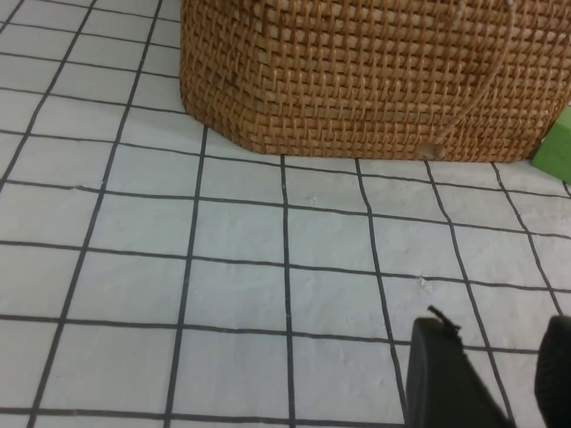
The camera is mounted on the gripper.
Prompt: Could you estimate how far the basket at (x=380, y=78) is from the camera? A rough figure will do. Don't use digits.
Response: twelve inches

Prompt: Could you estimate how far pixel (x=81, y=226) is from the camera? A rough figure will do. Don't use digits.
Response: ten inches

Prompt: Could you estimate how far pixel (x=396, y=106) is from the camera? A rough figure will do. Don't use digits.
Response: twelve inches

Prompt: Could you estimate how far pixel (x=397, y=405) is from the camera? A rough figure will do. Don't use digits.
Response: nine inches

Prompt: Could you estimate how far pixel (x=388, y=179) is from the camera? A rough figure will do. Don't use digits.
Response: thirteen inches

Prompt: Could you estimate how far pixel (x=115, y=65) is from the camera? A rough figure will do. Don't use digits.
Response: fourteen inches

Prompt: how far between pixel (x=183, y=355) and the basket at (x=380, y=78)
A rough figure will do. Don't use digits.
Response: seven inches

